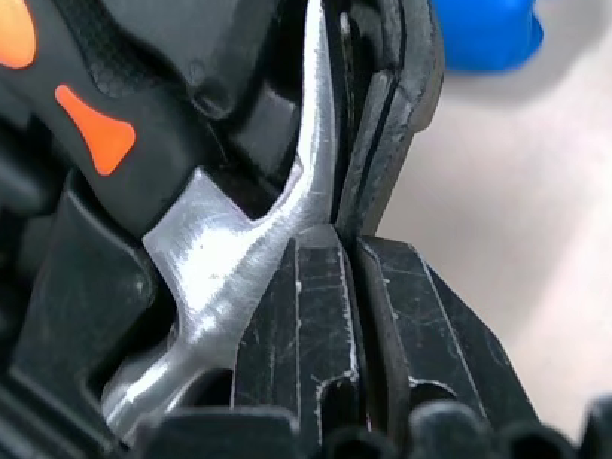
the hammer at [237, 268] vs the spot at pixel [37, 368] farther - The spot at pixel [37, 368]
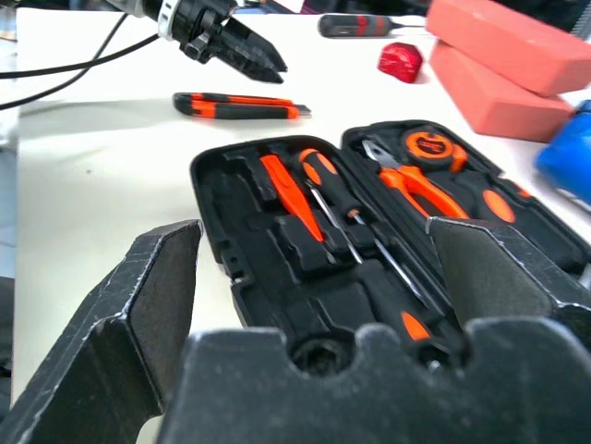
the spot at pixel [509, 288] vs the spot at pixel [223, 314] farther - The spot at pixel [223, 314]
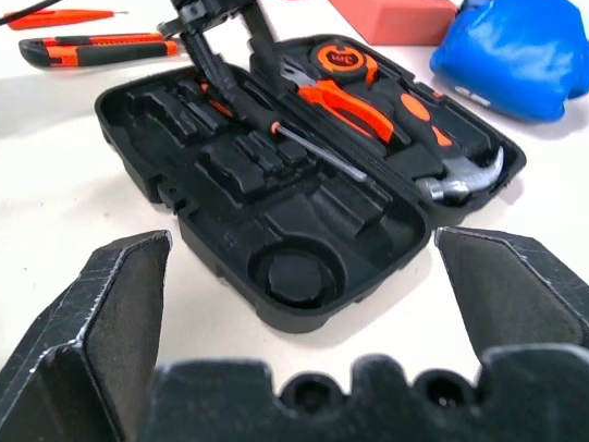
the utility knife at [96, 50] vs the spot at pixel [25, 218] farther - The utility knife at [96, 50]
